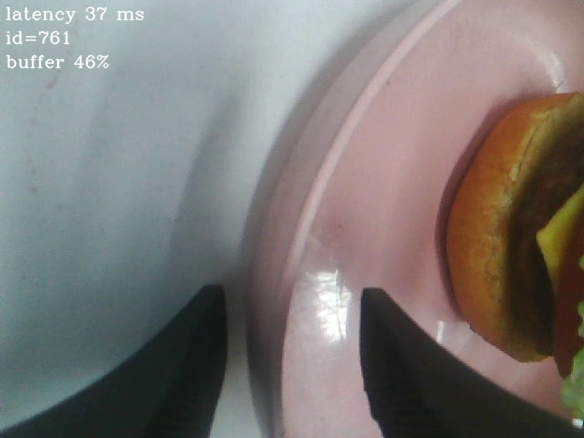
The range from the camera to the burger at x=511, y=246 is 15 cm.
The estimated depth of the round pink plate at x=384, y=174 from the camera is 15 cm.
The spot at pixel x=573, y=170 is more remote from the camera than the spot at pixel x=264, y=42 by 3 cm.
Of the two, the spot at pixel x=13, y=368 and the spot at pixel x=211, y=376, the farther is the spot at pixel x=211, y=376.
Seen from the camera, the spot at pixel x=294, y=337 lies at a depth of 14 cm.
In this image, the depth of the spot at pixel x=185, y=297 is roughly 12 cm.
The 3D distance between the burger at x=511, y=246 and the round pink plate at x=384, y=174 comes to 5 cm.
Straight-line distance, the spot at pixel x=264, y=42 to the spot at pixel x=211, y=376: 9 cm.
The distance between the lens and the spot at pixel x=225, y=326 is 12 cm.
